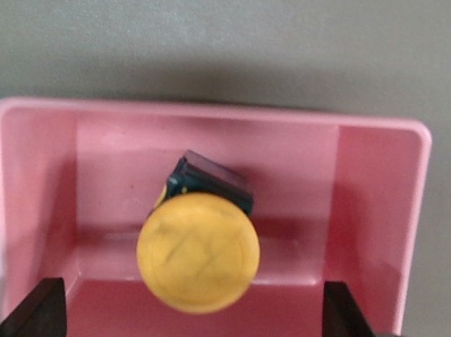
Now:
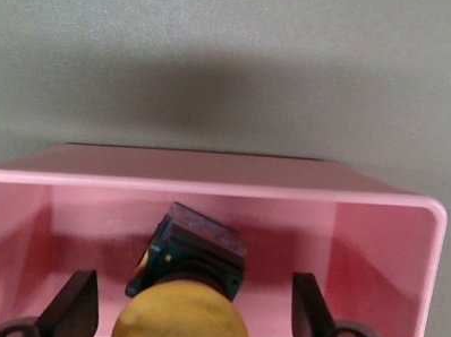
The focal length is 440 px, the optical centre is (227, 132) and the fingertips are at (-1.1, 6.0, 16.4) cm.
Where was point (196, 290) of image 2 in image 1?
[211, 199]
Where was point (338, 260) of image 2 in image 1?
[337, 203]
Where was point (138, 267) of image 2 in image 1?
[158, 198]
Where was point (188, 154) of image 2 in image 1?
[198, 103]
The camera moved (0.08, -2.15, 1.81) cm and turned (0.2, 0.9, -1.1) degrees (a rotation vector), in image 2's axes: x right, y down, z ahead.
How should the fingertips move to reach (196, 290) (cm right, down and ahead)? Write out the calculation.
Same point in image 1: (211, 199)
Lens distortion: small
With the camera's turn undone = (211, 199) rotated by (-0.2, -0.9, 1.1) degrees = (203, 200)
Disparity in y = 200 − 290 = -90 px
Pixels from centre = 200 − 132 = 68 px
Depth = (focal length × move down − pixels from centre × move ahead) / disparity = (440 × (-2.15) − 68 × 1.81) / (-90) = (-946 − 123.08) / (-90) = -1069.08 / (-90) = 11.9 cm
Right of the camera = (x − centre x) × depth / focal length = (196 − 227) × 11.9 / 440 = -0.8 cm
Down from the camera = (y − centre y) × depth / focal length = (290 − 132) × 11.9 / 440 = 4.3 cm
Offset = (right, down, depth) − fingertips = (-0.8, 4.3, 11.9) − (-1.1, 6.0, 16.4) = (0.3, -1.7, -4.5) cm
Between the fingers? no
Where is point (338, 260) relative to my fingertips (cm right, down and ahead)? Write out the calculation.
Same point in image 1: (337, 203)
Lens distortion: small
With the camera's turn undone = (337, 203) rotated by (-0.2, -0.9, 1.1) degrees = (328, 206)
Disparity in y = 206 − 260 = -54 px
Pixels from centre = 206 − 132 = 74 px
Depth = (focal length × move down − pixels from centre × move ahead) / disparity = (440 × (-2.15) − 74 × 1.81) / (-54) = (-946 − 133.94) / (-54) = -1079.94 / (-54) = 20.0 cm
Right of the camera = (x − centre x) × depth / focal length = (338 − 227) × 20.0 / 440 = 5.0 cm
Down from the camera = (y − centre y) × depth / focal length = (260 − 132) × 20.0 / 440 = 5.8 cm
Offset = (right, down, depth) − fingertips = (5.0, 5.8, 20.0) − (-1.1, 6.0, 16.4) = (6.1, -0.2, 3.6) cm
Between the fingers? no
